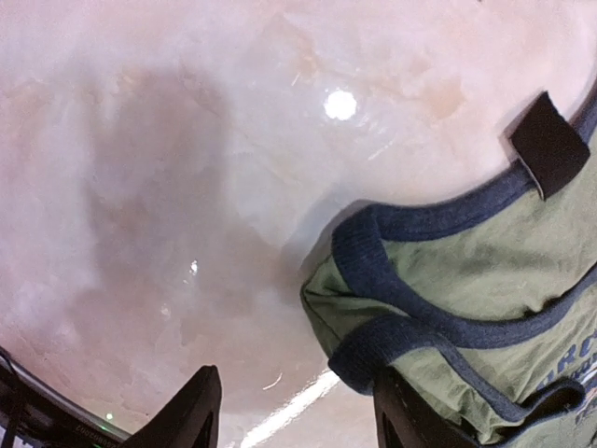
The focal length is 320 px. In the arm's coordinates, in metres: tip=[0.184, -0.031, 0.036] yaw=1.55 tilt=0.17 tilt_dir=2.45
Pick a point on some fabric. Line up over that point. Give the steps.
Fabric: at (467, 293)
Where the gripper would land: (288, 322)
Error right in the image ~ 0.082 m
Error up in the image ~ 0.008 m
Image right, in the arm's axes = (cos(yaw), sin(yaw)) = (cos(1.55), sin(1.55)) = (0.021, 1.000)
Image up, in the arm's axes = (-sin(yaw), cos(yaw)) = (-1.000, 0.021)
Move = error right * image right + error up * image up = 0.082 * (0.021, 1.000) + 0.008 * (-1.000, 0.021) = (-0.006, 0.082) m
Target = tip + move = (0.184, -0.031) + (-0.006, 0.082) = (0.178, 0.051) m
Length of the move = sqrt((-0.006)**2 + 0.082**2) = 0.082 m
Already lined up (within 0.02 m)? 0.082 >= 0.02, so no
